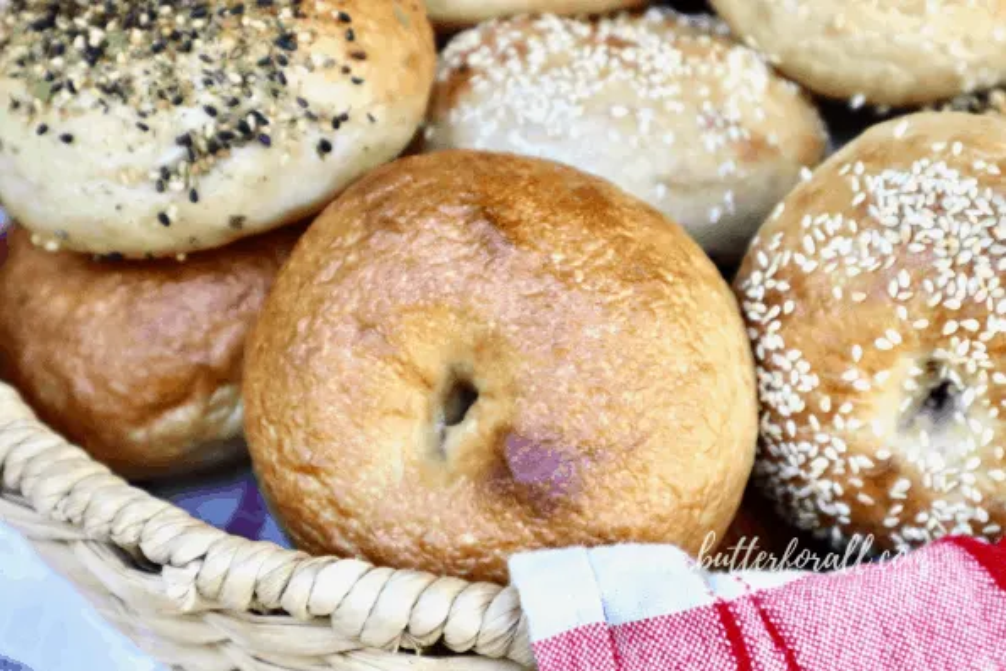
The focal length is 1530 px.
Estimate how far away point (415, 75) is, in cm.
36.5
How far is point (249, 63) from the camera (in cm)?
34.6
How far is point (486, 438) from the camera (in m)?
0.311
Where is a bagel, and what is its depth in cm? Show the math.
Pixel: (497, 370)
Edge pixels: (249, 365), (751, 376)
Apparent span = sqrt((751 - 249)**2 + (376 - 365)**2) = 502 px
Physical span ~ 10.3 cm
Depth = focal length * physical span / apparent span = 1530 * 10.3 / 502 = 31.4 cm
